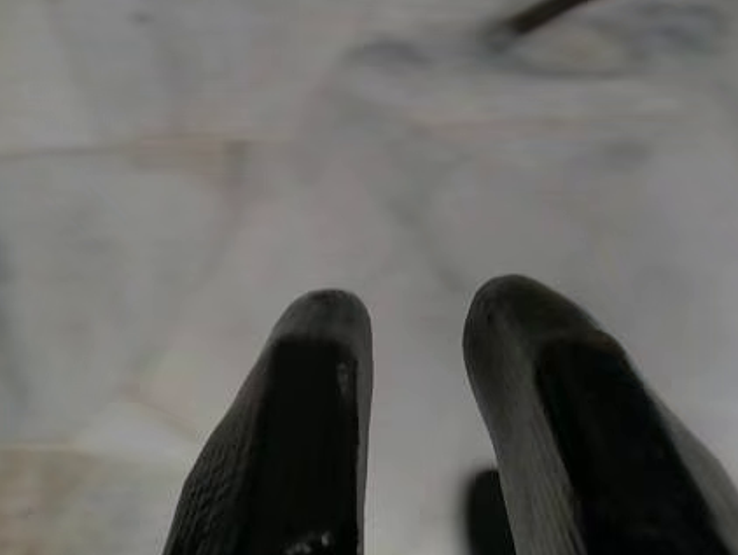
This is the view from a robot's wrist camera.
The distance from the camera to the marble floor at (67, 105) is 32.2 inches.
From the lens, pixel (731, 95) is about 30.8 inches away.
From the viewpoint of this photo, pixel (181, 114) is 31.7 inches away.
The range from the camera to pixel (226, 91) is 31.6 inches.
